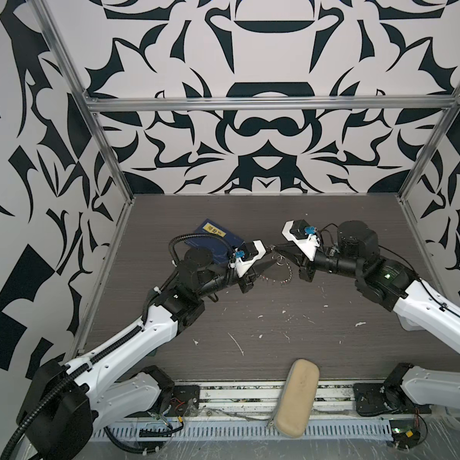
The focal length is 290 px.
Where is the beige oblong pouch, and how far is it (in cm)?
(303, 377), 75.3 cm
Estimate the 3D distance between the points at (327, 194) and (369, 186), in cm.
18.3
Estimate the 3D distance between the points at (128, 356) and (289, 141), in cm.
87.4
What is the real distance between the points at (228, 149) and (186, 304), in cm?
69.3
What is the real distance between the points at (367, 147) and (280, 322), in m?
0.724
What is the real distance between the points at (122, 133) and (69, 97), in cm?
18.6
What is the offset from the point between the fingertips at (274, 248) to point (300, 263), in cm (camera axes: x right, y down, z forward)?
5.4, 3.1, -4.1
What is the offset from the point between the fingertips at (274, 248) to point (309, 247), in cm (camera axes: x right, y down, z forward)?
6.9, -0.9, -6.8
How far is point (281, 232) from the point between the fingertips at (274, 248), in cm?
10.6
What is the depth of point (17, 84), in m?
0.697
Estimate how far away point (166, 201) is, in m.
1.258
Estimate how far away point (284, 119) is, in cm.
100.9
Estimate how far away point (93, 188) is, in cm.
102.8
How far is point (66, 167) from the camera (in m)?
0.874
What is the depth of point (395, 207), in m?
1.221
